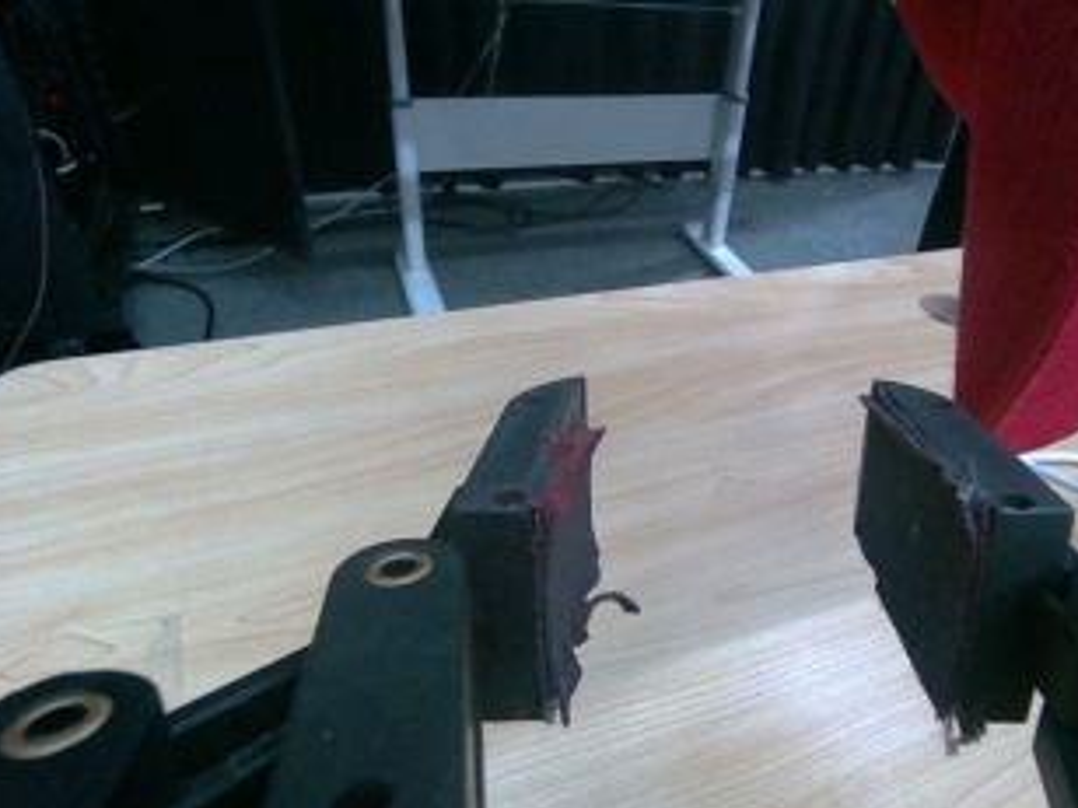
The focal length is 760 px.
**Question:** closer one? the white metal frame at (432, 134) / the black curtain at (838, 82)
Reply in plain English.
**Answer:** Weighing the white metal frame at (432, 134) against the black curtain at (838, 82) for camera distance, the nearer is the white metal frame.

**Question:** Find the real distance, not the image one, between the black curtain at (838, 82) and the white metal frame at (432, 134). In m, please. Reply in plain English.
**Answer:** Between the black curtain at (838, 82) and the white metal frame at (432, 134), the distance is 1.361 m.

